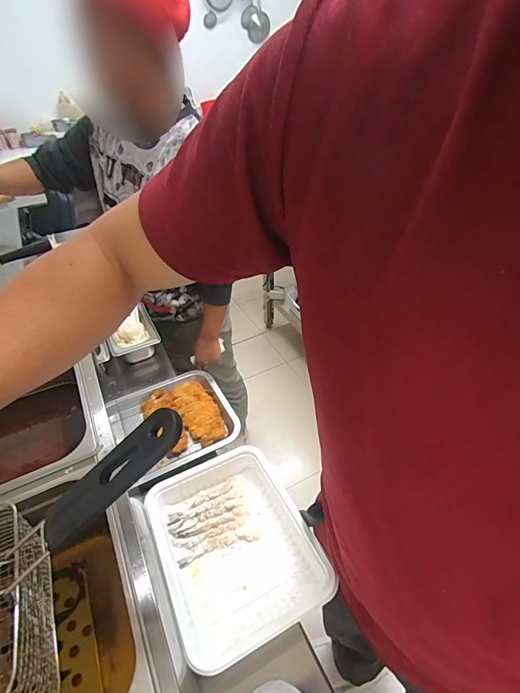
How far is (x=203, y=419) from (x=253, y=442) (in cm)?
92.8

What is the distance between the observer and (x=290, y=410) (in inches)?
67.78

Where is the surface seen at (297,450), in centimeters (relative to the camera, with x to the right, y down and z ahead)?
(16.1, 44.1, 157.5)

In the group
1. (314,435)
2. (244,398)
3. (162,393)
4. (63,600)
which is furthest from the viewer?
(314,435)

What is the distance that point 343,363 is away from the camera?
0.279 meters

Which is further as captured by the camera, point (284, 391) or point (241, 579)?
point (284, 391)

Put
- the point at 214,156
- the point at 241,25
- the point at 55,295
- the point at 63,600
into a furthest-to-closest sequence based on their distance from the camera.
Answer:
1. the point at 241,25
2. the point at 63,600
3. the point at 55,295
4. the point at 214,156

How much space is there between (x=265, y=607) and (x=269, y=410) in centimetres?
123.1

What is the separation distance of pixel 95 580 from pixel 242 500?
0.226m

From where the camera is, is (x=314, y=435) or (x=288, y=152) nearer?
(x=288, y=152)

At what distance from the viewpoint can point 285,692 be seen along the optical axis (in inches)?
16.17

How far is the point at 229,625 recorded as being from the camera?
0.472 m

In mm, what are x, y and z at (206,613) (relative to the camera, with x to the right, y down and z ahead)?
(-70, 350, 487)

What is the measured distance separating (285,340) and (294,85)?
6.336 ft

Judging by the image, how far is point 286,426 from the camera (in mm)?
1671

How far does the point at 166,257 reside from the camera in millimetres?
288

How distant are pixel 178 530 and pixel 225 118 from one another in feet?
1.791

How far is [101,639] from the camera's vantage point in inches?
17.28

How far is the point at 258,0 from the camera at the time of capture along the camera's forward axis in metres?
2.122

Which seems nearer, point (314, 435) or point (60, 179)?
point (60, 179)

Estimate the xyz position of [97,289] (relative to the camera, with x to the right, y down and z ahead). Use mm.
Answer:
(-138, -48, 315)

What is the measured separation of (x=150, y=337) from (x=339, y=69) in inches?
27.65

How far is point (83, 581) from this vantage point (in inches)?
18.75
